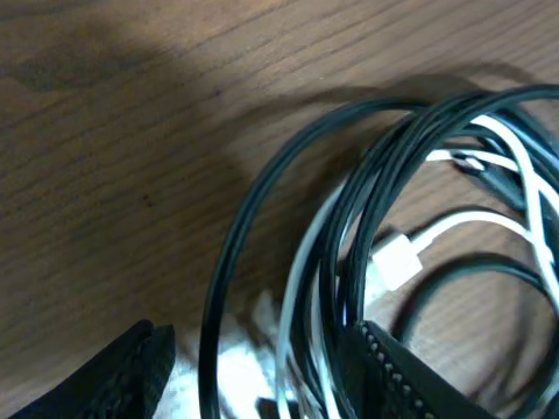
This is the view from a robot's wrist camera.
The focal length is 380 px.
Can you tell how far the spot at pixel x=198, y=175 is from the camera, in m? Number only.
0.116
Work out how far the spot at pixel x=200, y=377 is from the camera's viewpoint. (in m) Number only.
0.109
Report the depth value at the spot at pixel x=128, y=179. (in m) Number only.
0.110
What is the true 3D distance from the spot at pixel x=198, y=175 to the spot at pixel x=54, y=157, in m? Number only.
0.041
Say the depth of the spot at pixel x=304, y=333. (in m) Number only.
0.115
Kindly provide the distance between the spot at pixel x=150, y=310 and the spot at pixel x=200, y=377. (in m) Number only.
0.025
